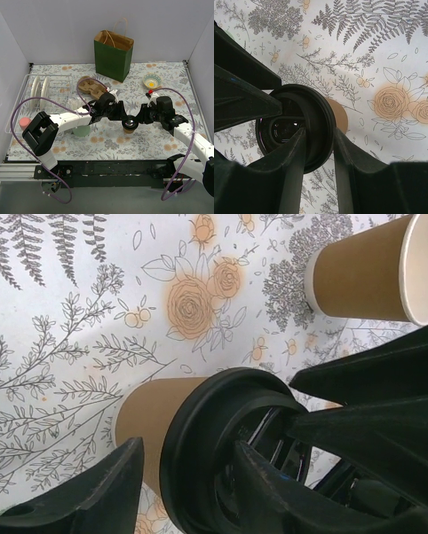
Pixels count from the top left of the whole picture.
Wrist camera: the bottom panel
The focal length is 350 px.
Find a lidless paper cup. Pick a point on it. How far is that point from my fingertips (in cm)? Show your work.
Where the fingertips would meet: pixel (186, 448), depth: about 14.9 cm
Lidless paper cup: pixel (374, 265), depth: about 25.7 cm
Forward = object depth - fingertip depth = 25.7 - 14.9 = 10.8 cm
Right of the fingertips: about 13.9 cm
Down from the fingertips: about -12.3 cm
Straight-line distance = sqrt(forward^2 + right^2 + down^2) = sqrt(10.8^2 + 13.9^2 + (-12.3)^2) = 21.5 cm
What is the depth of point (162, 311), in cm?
23.5
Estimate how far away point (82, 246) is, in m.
0.197
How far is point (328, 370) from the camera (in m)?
0.167
